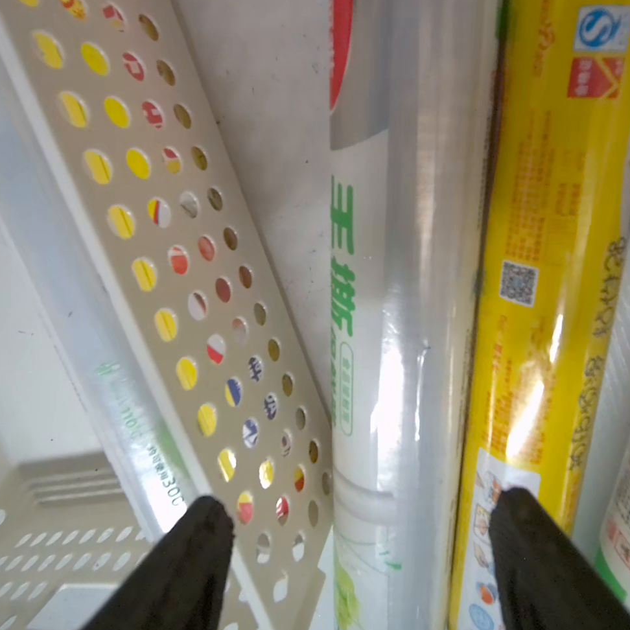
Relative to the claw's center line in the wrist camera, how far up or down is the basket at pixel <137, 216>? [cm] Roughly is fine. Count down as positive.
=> -4
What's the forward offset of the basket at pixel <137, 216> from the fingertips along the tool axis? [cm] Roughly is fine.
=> 6
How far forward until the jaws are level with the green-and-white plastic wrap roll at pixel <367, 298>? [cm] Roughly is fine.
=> 5
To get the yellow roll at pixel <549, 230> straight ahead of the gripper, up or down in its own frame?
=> up
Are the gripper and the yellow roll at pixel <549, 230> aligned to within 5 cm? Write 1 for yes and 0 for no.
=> 0
